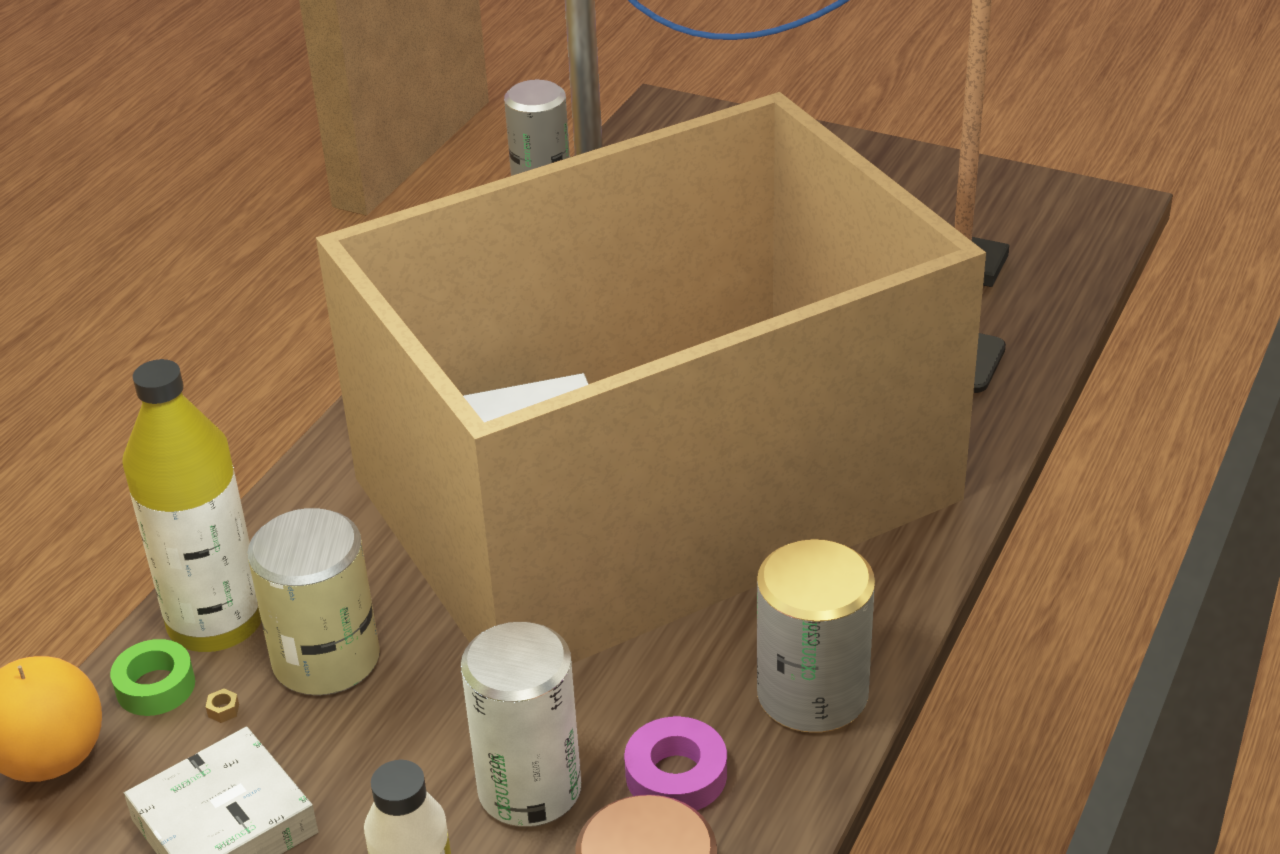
Where along the depth axis is pixel <787, 521>, counting from the camera?
The depth is 1.36 m.

Is pixel <164, 121> nearer the camera than the can at <522, 723>, or is it the reverse?
The can at <522, 723> is nearer.

How far is it from the box at <223, 803> over to the nut at <220, 700>?
approx 0.12 m

